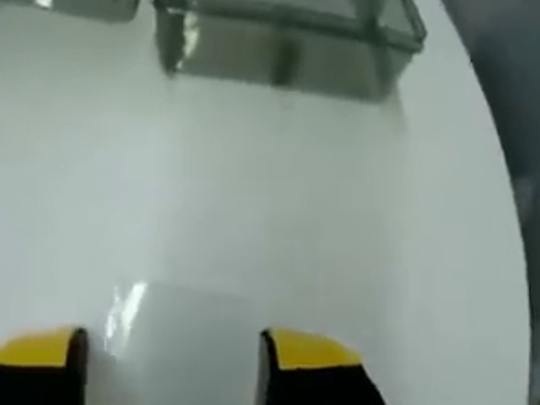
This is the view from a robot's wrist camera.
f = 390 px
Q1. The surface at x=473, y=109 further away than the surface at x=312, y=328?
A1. yes

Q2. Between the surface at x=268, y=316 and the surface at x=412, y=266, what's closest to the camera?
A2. the surface at x=268, y=316

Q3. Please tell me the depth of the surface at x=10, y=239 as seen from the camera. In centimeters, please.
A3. about 12.4 centimeters

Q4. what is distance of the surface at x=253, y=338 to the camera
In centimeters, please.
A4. about 13.4 centimeters

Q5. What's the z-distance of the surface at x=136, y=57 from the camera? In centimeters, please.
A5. about 17.1 centimeters

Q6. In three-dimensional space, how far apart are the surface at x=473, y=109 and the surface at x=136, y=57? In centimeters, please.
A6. about 19.6 centimeters

